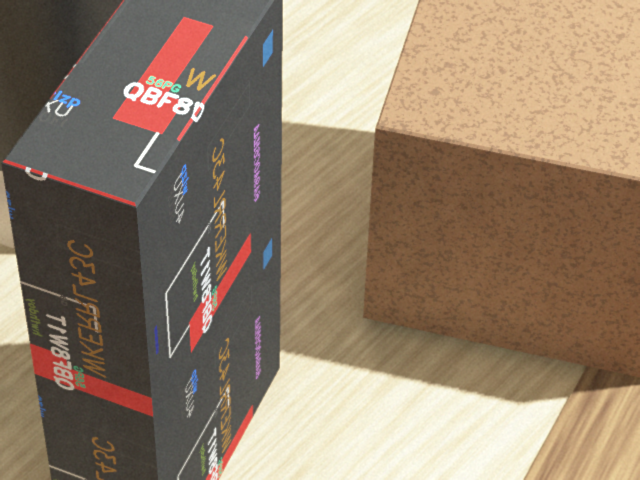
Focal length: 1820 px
### Checking: how far is the point at (493, 370) from my camera right now? Answer in a sentence.
The estimated depth of the point at (493, 370) from the camera is 24.3 in.

### Which has the larger depth value, the point at (367, 116) or the point at (179, 447)? Answer in a sentence.
Of the two, the point at (367, 116) and the point at (179, 447), the farther is the point at (367, 116).

### How far does the point at (52, 76) lie from the point of view of this shot? Answer in a sentence.
The point at (52, 76) is at a depth of 22.9 in.

